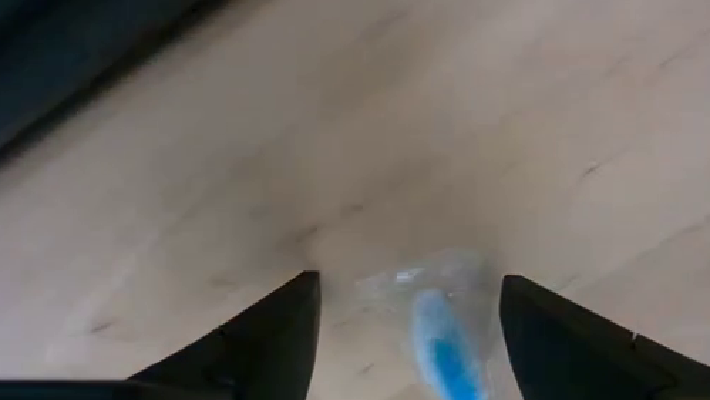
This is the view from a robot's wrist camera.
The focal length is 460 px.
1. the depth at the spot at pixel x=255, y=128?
10.2 cm
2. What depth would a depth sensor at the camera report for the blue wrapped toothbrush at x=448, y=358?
11.4 cm
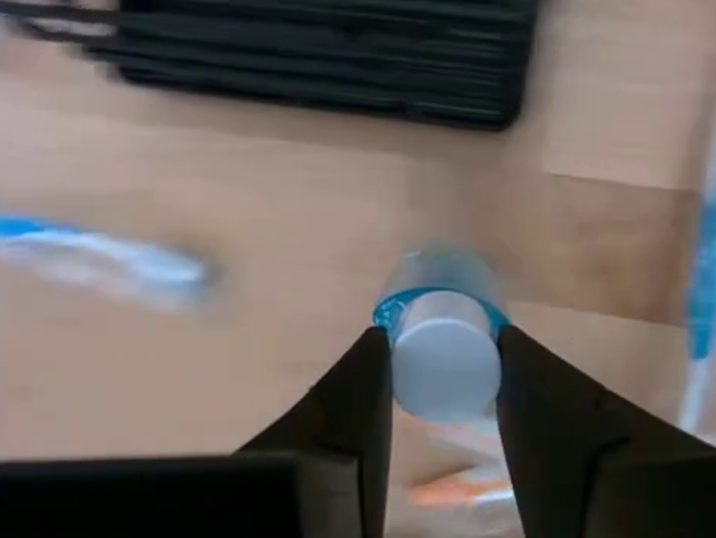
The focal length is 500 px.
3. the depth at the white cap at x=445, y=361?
9.7 cm
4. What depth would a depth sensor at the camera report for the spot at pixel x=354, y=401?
7.1 cm
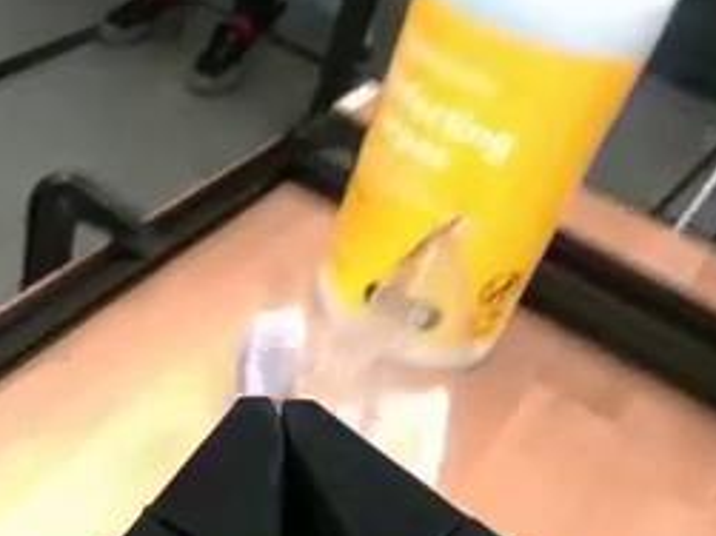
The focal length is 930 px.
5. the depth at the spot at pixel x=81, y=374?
42.4 cm
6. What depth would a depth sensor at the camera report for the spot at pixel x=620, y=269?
60.2 cm
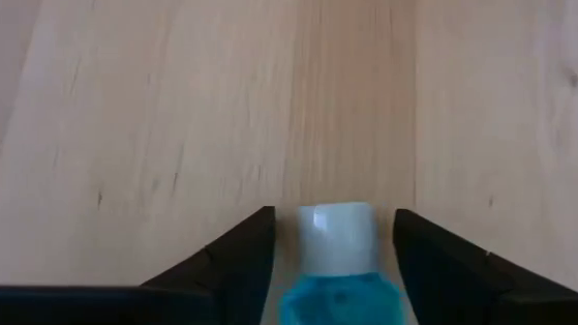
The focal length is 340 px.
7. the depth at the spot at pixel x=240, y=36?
12.2 cm
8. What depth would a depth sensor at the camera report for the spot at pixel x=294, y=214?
11.0 cm
